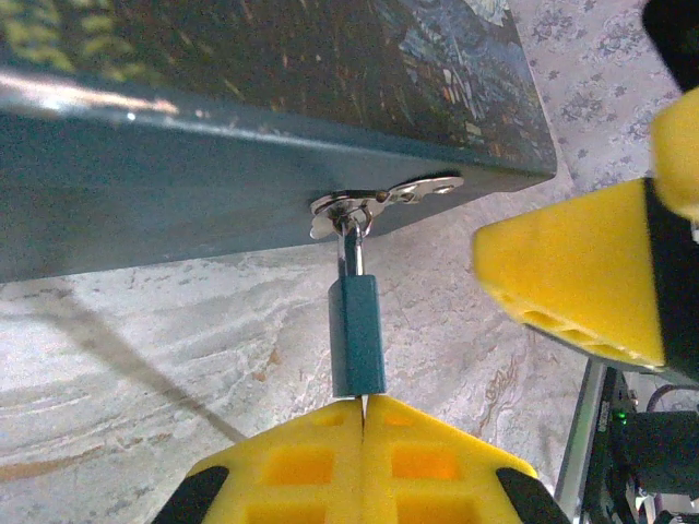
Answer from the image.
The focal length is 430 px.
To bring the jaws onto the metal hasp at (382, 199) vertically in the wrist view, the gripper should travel 0.042 metres up.
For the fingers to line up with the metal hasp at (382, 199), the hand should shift 0.006 metres right.
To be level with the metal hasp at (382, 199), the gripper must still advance 0.026 metres.
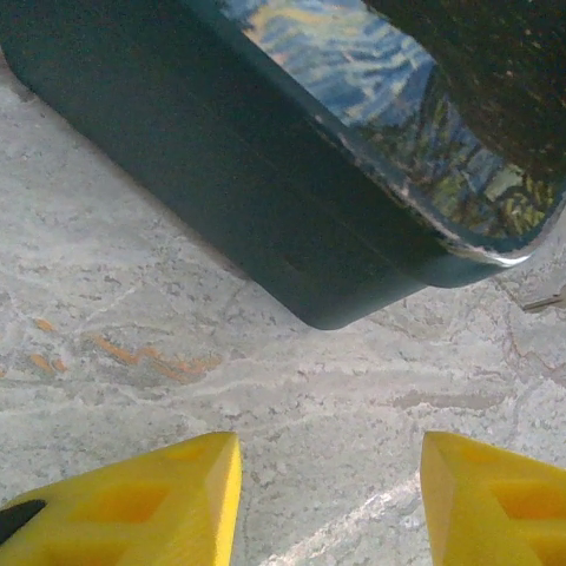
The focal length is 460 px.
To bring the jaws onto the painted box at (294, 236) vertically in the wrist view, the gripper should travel 0.039 metres up.
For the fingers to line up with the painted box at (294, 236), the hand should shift 0.007 metres left.
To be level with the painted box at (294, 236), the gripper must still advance 0.021 metres.
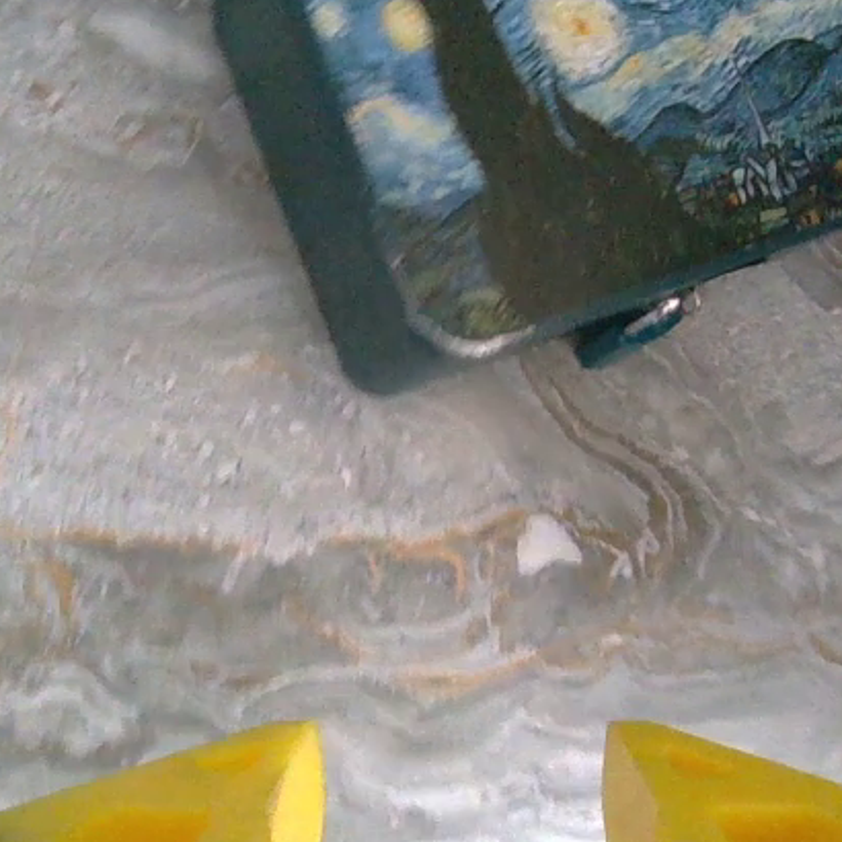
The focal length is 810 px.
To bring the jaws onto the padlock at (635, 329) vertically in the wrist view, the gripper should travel 0.005 metres up.
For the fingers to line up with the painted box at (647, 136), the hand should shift 0.043 metres right.
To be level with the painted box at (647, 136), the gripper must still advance 0.126 metres.
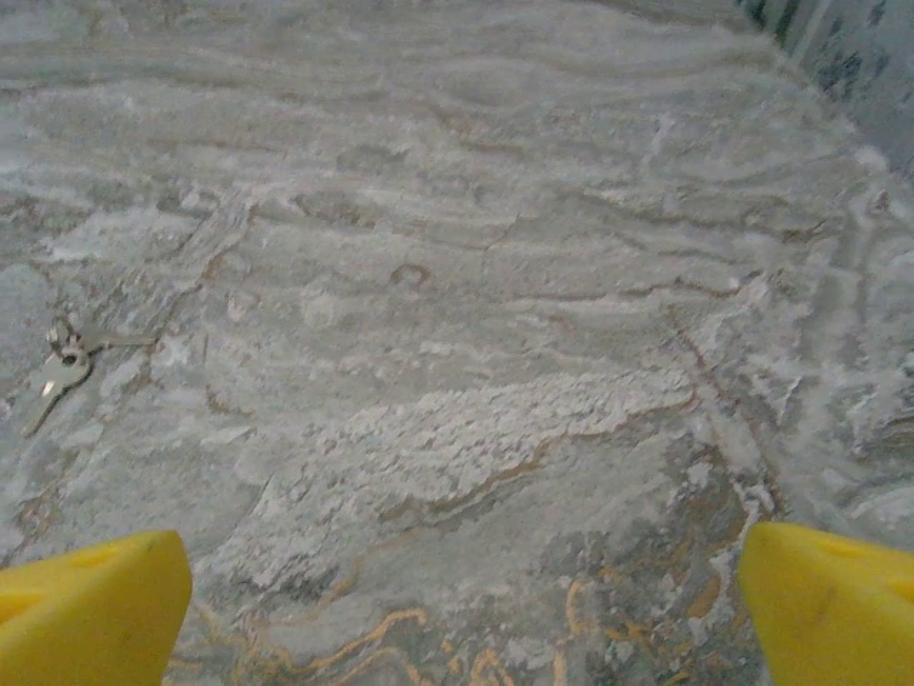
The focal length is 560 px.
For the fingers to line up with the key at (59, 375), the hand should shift 0.133 metres left.
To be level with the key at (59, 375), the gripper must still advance 0.089 metres.
